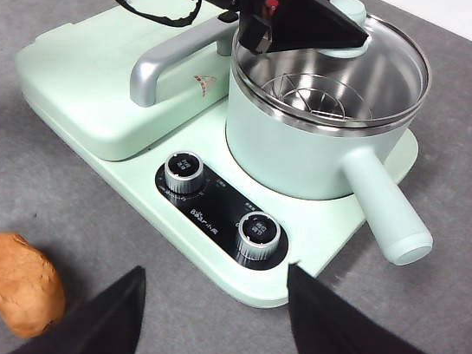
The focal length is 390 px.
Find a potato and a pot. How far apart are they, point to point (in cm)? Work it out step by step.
Potato: pixel (19, 280), depth ≈ 29.4 cm
Pot: pixel (317, 118), depth ≈ 26.9 cm
Difference in the image plane ≈ 24.6 cm
Depth difference = 29.4 - 26.9 = 2.5 cm
Total distance = √(difference in the image plane² + depth difference²) = √(24.6² + 2.5²) = 24.7 cm
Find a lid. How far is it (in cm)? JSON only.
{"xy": [377, 88], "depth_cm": 34.7}
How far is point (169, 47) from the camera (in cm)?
34.2
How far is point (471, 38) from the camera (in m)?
0.608
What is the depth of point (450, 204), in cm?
41.6
